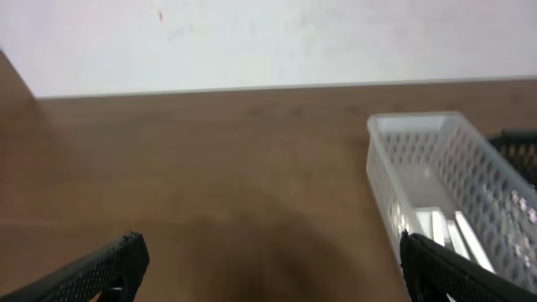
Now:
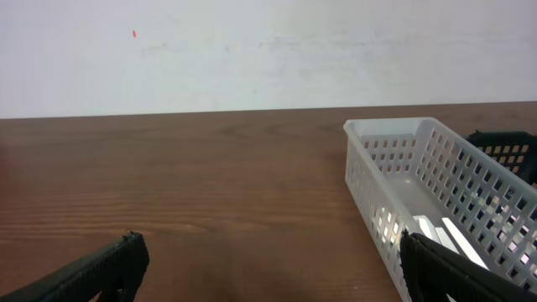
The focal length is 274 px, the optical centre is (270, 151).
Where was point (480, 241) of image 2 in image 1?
[488, 238]
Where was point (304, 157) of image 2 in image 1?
[326, 143]
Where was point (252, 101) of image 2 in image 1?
[277, 81]
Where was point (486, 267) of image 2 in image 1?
[489, 267]
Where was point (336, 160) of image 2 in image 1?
[357, 147]
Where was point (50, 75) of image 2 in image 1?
[86, 59]
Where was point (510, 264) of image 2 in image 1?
[513, 264]
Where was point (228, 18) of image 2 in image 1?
out of view
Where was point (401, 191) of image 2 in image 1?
[419, 183]
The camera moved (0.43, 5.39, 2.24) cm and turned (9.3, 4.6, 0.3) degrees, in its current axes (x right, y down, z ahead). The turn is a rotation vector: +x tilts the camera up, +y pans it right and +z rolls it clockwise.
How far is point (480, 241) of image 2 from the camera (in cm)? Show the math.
Same point in image 1: (488, 238)
Lens distortion: small
Corrected for the turn = (488, 238) rotated by (-9.3, -4.6, -0.3) degrees = (467, 282)
Shift in y = 282 - 241 = 41 px
Pixels from centre = 282 - 151 = 131 px
Depth = (focal length * move down - pixels from centre * move ahead) / shift = (274 * 5.39 - 131 * 2.24) / 41 = (1476.86 - 293.44) / 41 = 1183.42 / 41 = 28.9 cm
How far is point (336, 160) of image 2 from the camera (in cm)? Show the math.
Same point in image 1: (357, 147)
Lens distortion: small
Corrected for the turn = (357, 147) rotated by (-9.3, -4.6, -0.3) degrees = (334, 191)
Shift in y = 191 - 160 = 31 px
Pixels from centre = 191 - 151 = 40 px
Depth = (focal length * move down - pixels from centre * move ahead) / shift = (274 * 5.39 - 40 * 2.24) / 31 = (1476.86 - 89.6) / 31 = 1387.26 / 31 = 44.8 cm
